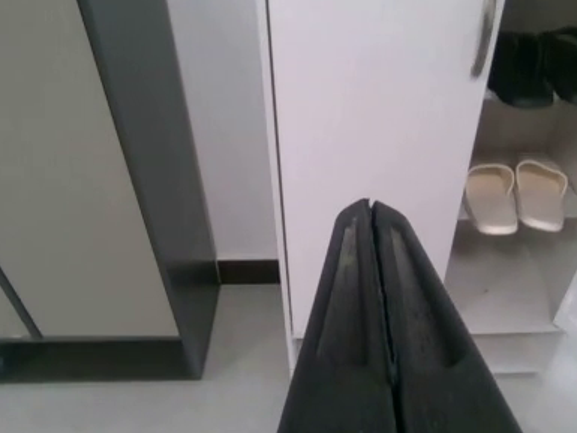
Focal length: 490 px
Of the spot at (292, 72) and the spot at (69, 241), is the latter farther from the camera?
yes

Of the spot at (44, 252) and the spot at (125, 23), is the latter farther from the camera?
no

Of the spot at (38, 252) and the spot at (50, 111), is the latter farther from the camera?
no

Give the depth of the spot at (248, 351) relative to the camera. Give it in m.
Around 0.975 meters.

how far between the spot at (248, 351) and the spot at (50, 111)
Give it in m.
Roughly 0.578 meters in a straight line.

